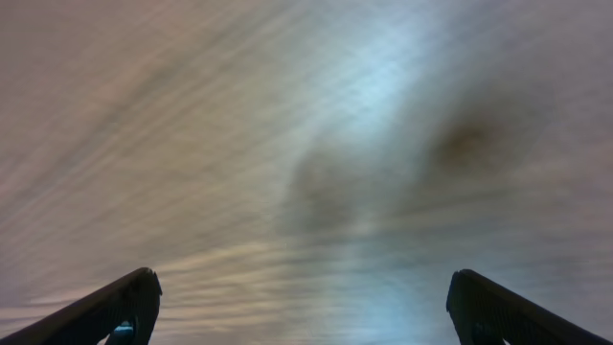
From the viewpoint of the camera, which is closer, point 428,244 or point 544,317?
point 544,317

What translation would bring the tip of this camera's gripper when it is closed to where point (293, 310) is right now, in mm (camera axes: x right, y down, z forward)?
(-6, 51, 96)

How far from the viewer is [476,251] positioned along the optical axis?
5.94 inches

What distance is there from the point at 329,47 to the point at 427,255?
0.117m

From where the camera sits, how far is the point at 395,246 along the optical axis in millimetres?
163

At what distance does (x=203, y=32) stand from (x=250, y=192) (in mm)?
95

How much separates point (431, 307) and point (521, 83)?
117mm

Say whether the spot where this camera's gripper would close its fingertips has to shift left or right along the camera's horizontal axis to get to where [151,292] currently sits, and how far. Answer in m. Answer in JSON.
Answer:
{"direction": "left", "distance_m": 0.044}

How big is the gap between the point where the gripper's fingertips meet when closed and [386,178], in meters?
0.082

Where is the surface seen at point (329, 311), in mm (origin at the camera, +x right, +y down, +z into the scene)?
(16, 83, 183)

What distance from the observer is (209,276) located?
20.8 centimetres

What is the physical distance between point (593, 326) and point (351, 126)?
144 mm

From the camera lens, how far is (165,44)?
184 millimetres

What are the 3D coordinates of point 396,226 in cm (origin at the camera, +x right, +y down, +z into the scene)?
(4.8, 2.9, 16.1)

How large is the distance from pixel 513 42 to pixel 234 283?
0.198m

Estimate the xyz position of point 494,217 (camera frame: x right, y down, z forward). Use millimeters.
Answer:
(90, 22, 145)

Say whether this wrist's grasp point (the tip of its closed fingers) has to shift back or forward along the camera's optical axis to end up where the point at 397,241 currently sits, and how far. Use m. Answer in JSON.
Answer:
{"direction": "forward", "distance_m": 0.068}

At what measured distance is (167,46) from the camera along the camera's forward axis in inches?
7.25

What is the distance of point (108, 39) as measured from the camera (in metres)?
0.197

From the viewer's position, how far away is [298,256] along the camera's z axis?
18.3 cm

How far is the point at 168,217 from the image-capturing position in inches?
8.24

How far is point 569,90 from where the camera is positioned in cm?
12.7

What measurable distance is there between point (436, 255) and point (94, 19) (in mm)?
249

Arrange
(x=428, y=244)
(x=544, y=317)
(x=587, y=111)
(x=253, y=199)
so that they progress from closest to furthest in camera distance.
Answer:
(x=544, y=317) < (x=587, y=111) < (x=428, y=244) < (x=253, y=199)

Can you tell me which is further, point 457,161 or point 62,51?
point 62,51

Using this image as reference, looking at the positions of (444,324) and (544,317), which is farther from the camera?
(444,324)

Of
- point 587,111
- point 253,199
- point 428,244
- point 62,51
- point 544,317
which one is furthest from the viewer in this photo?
point 62,51
